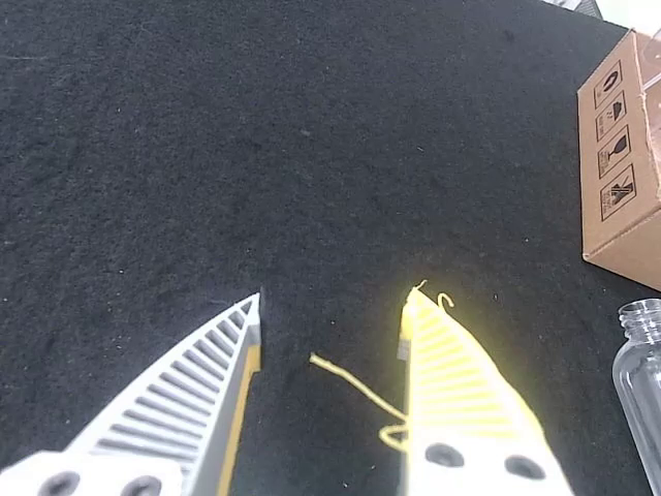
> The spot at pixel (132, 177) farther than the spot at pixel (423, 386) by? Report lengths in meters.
0.130
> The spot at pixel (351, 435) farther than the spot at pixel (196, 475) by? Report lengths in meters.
0.102
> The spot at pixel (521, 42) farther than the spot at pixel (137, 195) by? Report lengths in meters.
0.164
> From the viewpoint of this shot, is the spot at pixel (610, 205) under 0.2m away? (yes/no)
No
